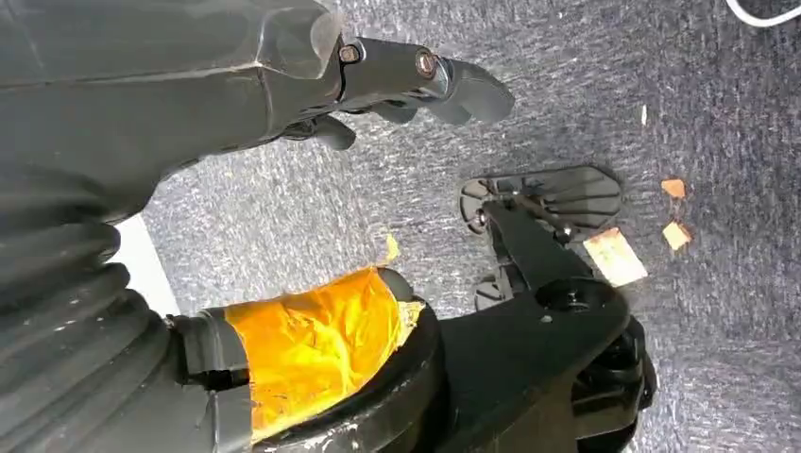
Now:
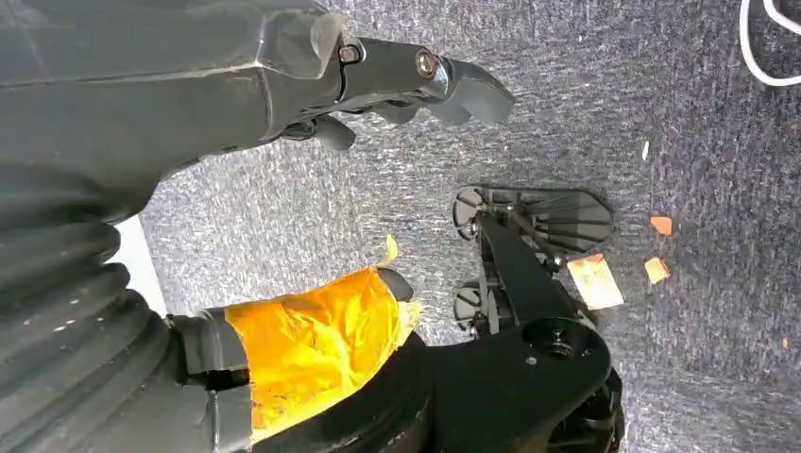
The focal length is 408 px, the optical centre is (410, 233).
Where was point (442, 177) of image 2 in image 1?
[445, 175]
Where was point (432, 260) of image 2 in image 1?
[447, 261]
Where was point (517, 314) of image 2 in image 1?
[530, 284]
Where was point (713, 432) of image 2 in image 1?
[767, 400]
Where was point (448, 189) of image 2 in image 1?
[452, 186]
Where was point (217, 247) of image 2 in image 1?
[237, 279]
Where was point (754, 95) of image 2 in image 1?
[746, 41]
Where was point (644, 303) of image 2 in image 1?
[669, 272]
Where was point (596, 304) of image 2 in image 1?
[619, 280]
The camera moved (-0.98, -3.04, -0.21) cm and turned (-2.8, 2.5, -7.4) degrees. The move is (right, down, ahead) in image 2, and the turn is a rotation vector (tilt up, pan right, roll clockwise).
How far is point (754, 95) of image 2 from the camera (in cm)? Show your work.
Match in image 1: (746, 41)
Lens distortion: small
Without the rotation = (746, 41) rotated by (2.8, -2.5, 7.4) degrees = (746, 67)
Disparity in y = 67 - 95 = -28 px
Pixels from centre = 67 - 233 = -166 px
Depth = (focal length * move down - pixels from centre * move ahead) / disparity = (408 * (-3.04) - (-166) * (-0.21)) / (-28) = (-1240.32 - 34.86) / (-28) = -1275.18 / (-28) = 45.5 cm
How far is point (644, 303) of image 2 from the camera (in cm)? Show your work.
Match in image 1: (669, 272)
Lens distortion: small
Without the rotation = (669, 272) rotated by (2.8, -2.5, 7.4) degrees = (638, 282)
Disparity in y = 282 - 303 = -21 px
Pixels from centre = 282 - 233 = 49 px
Depth = (focal length * move down - pixels from centre * move ahead) / disparity = (408 * (-3.04) - 49 * (-0.21)) / (-21) = (-1240.32 - (-10.29)) / (-21) = -1230.03 / (-21) = 58.6 cm
